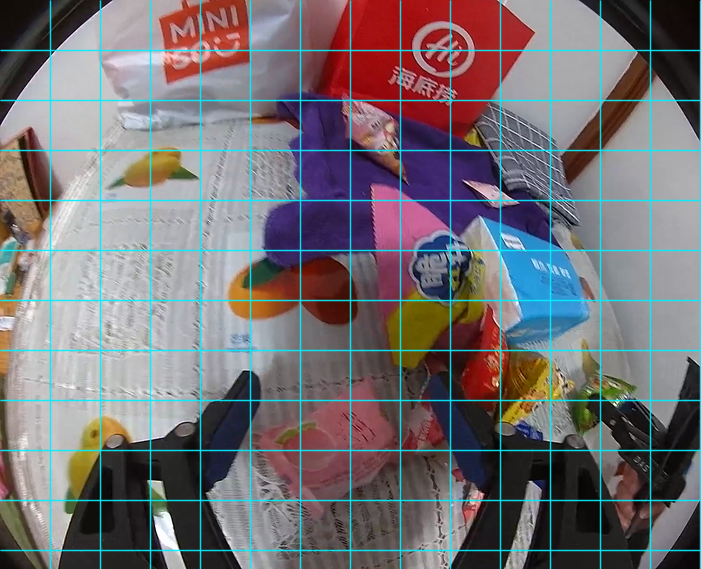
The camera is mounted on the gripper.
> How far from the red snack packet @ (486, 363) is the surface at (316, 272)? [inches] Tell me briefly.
Looks like 4.7 in.
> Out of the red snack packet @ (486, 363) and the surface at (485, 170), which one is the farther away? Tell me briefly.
The surface at (485, 170) lies farther out.
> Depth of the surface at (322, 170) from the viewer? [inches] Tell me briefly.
Roughly 7.0 in.
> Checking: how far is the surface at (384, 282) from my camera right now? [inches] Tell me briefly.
5.3 in.
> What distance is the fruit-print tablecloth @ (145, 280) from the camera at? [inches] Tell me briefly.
Approximately 5.3 in.
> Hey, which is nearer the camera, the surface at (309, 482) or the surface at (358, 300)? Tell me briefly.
The surface at (309, 482) is closer to the camera.
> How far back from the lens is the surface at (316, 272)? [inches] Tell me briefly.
Roughly 7.0 in from the viewpoint.
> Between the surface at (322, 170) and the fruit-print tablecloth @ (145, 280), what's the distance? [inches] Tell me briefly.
About 5.6 in.
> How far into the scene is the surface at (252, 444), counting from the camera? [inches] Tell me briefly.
Roughly 4.7 in.
